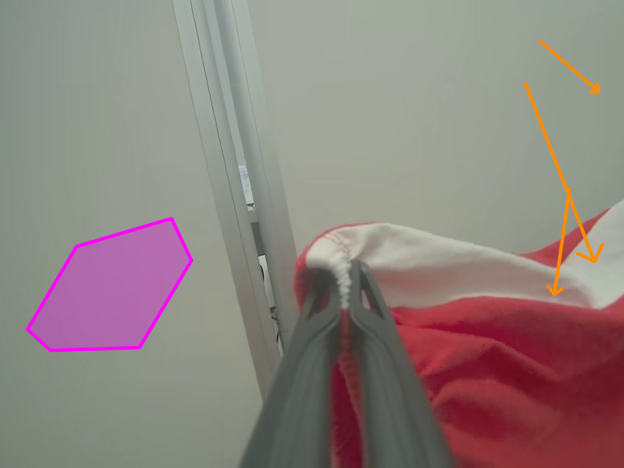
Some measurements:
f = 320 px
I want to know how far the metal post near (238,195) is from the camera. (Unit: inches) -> 14.6 inches
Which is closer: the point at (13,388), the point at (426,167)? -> the point at (13,388)
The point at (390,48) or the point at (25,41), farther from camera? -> the point at (390,48)
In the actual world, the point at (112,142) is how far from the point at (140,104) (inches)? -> 1.9 inches
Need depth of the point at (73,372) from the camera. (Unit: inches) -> 14.0 inches
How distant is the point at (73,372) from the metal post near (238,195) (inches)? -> 10.2 inches
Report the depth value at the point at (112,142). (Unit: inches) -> 13.6 inches
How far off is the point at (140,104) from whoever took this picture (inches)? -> 13.6 inches
